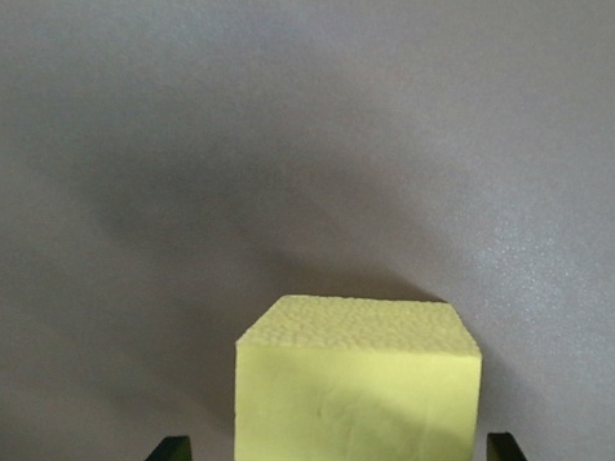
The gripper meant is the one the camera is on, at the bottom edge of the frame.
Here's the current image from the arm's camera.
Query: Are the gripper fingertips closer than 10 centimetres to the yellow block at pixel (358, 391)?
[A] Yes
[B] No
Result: A
